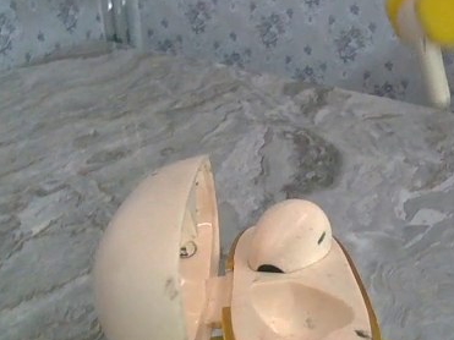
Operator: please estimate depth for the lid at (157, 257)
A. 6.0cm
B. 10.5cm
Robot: A
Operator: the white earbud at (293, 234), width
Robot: 1.2cm
